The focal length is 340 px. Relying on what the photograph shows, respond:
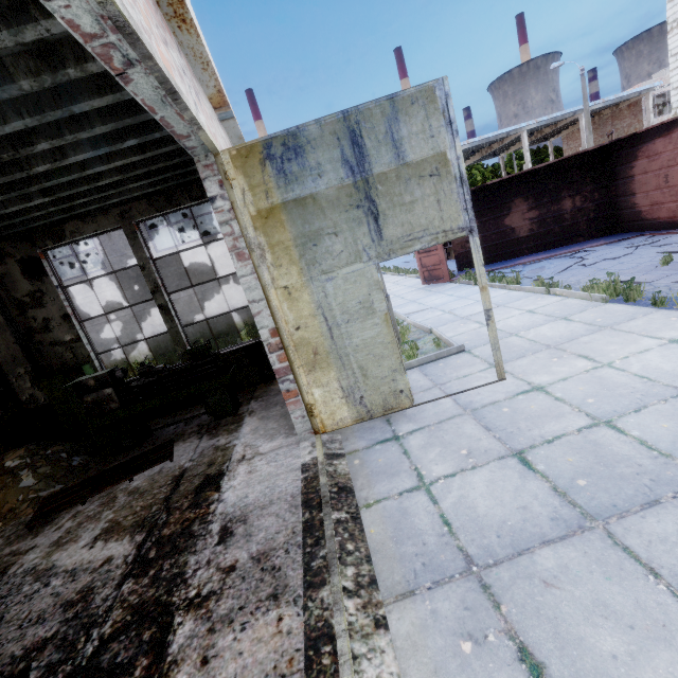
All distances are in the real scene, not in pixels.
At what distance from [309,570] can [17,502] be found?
5.81 m

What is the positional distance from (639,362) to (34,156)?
8173mm

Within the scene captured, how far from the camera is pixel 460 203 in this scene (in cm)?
418

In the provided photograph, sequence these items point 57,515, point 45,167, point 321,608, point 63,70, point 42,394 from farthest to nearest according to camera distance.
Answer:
point 42,394, point 57,515, point 45,167, point 63,70, point 321,608

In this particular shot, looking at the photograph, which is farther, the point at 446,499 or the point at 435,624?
the point at 446,499

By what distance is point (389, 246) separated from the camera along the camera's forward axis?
4.27 metres

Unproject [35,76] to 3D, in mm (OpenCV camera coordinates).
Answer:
(-2569, -2219, 2869)

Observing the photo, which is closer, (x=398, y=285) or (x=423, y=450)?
(x=423, y=450)

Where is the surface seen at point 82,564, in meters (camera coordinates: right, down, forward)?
(-2.87, 2.51, 3.78)

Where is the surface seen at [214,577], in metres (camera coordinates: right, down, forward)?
(-1.12, 2.15, 3.05)

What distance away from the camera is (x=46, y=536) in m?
4.54

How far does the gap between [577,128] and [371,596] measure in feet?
183

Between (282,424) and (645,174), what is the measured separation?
13175 mm

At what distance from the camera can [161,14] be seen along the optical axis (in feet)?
10.2

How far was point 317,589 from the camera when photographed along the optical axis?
265cm

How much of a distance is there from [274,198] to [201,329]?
1471 centimetres

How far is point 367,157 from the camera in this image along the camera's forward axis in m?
4.01

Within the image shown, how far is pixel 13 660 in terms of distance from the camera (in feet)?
9.39

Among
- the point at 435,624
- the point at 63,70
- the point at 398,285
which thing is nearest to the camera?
the point at 435,624

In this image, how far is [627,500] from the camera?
2680mm

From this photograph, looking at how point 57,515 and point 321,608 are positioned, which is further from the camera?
point 57,515

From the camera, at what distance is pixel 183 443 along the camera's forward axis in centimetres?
610

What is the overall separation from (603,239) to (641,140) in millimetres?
2978
